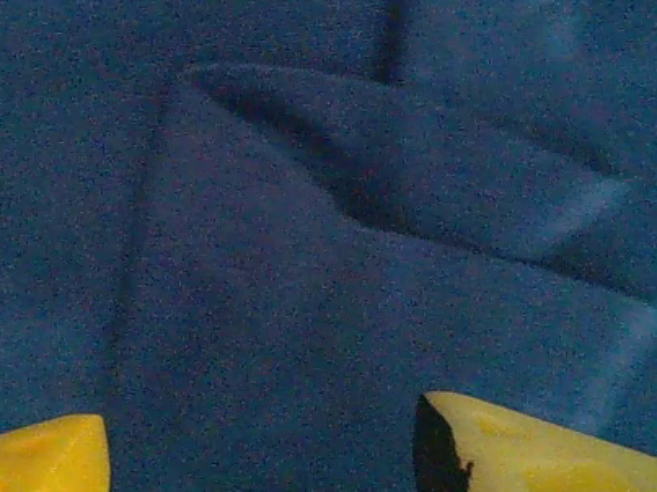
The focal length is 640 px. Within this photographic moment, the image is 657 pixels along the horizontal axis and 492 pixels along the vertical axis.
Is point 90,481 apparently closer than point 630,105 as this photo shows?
Yes

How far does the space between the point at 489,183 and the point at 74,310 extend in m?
0.077

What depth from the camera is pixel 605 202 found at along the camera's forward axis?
11.7cm

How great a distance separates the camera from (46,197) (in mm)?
104

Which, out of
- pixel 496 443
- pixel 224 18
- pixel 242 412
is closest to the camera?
pixel 496 443

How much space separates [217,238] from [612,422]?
9.1 centimetres

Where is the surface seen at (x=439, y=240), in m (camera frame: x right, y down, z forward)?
(0.020, -0.001, 0.120)

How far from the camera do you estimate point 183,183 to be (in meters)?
0.108

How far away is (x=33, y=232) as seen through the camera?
105mm

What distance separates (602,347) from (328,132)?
2.53 inches

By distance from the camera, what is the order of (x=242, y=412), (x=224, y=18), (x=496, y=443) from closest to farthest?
1. (x=496, y=443)
2. (x=224, y=18)
3. (x=242, y=412)

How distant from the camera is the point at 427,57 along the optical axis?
0.364 feet

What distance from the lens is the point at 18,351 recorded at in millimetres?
110

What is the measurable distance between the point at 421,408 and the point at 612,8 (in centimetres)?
8.0

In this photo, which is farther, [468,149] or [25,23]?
[468,149]

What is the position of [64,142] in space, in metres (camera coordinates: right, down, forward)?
(-0.044, -0.017, 0.101)

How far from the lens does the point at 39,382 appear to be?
4.45 inches

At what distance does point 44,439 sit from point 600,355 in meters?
0.097

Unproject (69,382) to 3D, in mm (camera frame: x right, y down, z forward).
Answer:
(-47, 25, 114)

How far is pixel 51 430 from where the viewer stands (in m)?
0.081

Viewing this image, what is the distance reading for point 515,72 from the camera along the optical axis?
115mm

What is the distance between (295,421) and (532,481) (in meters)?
0.058
